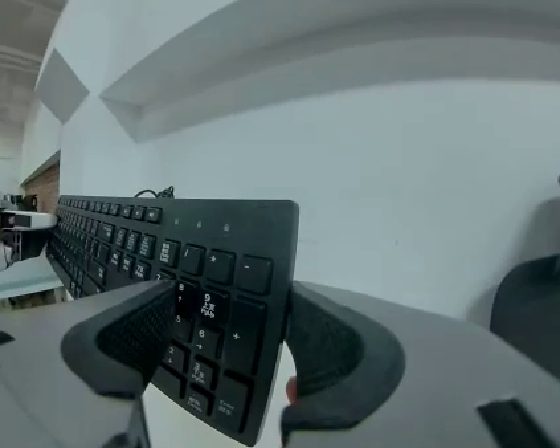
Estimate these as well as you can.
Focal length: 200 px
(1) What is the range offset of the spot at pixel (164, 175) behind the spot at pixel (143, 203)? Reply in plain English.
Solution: The spot at pixel (164, 175) sits deeper in the scene than the spot at pixel (143, 203), by 41.2 cm.
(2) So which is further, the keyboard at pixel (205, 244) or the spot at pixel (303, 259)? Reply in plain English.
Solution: In this photo, of the keyboard at pixel (205, 244) and the spot at pixel (303, 259), the more distant one is the spot at pixel (303, 259).
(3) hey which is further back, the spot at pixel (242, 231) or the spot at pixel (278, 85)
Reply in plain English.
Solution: In this photo, of the spot at pixel (242, 231) and the spot at pixel (278, 85), the more distant one is the spot at pixel (278, 85).
